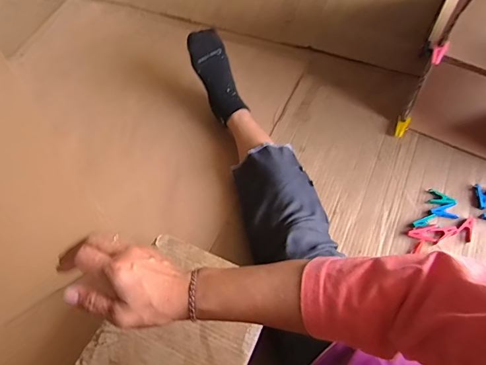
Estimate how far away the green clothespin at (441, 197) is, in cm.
76.3
